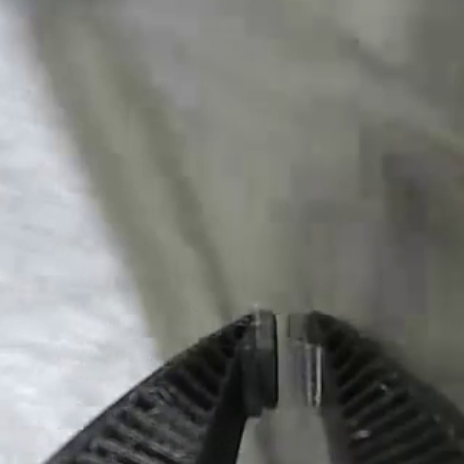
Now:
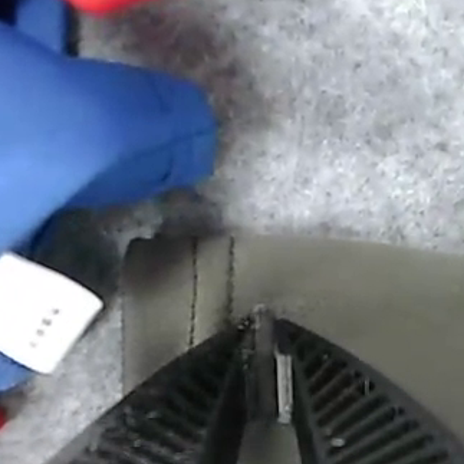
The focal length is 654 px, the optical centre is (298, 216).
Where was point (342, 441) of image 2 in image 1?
moved
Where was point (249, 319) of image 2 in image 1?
moved
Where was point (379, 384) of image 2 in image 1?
on the gripper
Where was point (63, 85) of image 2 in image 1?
out of view
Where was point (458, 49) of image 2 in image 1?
out of view
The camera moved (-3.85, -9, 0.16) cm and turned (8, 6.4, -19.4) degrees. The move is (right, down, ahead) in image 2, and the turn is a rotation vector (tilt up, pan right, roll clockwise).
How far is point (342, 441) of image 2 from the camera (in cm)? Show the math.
In image 1: it moved, so can't triangulate
Depth by eye ≈ 9.2 cm
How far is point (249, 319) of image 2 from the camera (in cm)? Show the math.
In image 1: it moved, so can't triangulate
Depth by eye ≈ 12.2 cm
